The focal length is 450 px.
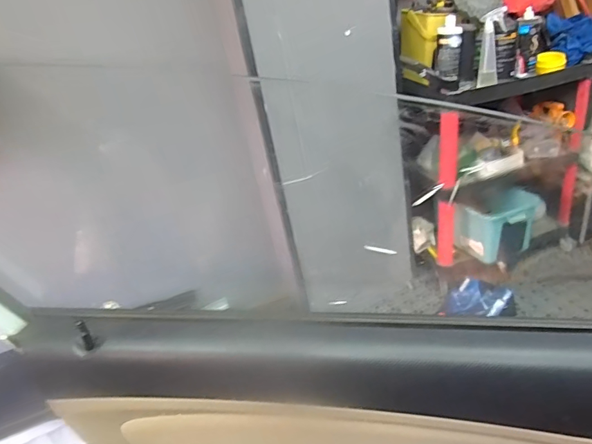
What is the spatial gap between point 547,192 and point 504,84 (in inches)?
24.37

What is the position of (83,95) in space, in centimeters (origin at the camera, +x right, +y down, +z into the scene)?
(-69.0, -41.4, 160.6)

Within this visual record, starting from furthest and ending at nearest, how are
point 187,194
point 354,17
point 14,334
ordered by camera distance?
point 187,194
point 354,17
point 14,334

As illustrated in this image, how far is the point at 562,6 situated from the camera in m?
1.78

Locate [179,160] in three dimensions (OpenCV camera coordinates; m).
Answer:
(-0.426, -0.228, 1.773)

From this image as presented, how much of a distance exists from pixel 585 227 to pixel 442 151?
2.989 ft

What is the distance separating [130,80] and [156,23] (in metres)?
0.21

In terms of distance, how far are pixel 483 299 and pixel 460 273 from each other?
20.2cm

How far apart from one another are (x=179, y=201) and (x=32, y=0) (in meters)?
0.75

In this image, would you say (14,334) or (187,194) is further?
(187,194)

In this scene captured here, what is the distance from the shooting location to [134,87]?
1.63m

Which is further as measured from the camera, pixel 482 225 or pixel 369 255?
pixel 369 255

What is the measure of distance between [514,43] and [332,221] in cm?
91.6

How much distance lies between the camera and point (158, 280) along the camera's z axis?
1.94 meters

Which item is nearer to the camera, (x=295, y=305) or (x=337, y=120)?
(x=337, y=120)

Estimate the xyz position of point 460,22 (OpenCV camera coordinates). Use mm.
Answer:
(574, -692, 1528)

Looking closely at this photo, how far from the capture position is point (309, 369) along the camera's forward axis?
0.44m

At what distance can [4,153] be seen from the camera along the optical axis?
1551 mm

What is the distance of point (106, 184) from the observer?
1.75 metres

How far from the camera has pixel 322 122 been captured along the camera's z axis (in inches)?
63.50

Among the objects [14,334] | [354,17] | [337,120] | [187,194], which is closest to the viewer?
[14,334]

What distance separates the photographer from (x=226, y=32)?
1485 mm

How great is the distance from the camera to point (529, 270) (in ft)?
6.98
